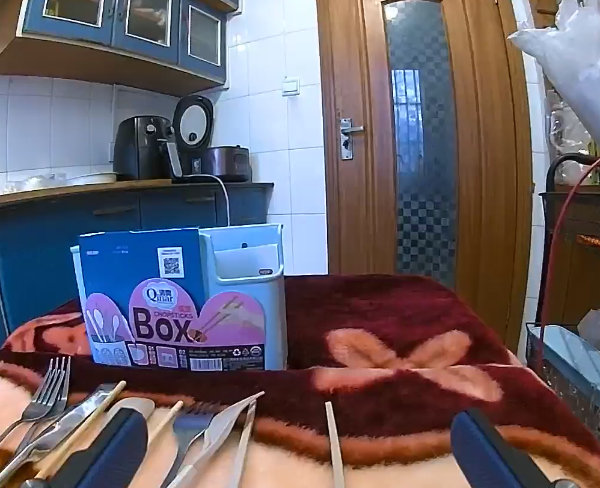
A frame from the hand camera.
How far is the point at column 217, row 443 from me, looking through this camera?
177 millimetres
closer one? the point at column 67, row 436 / the point at column 318, row 58
The point at column 67, row 436
Judging from the image, how far is the point at column 217, row 443 from the point at column 564, row 107?
1333 millimetres
Checking: how far is the point at column 569, row 433 from my camera right now?
158 millimetres
What's the z-distance of the point at column 564, row 107 from the camera?
939 millimetres
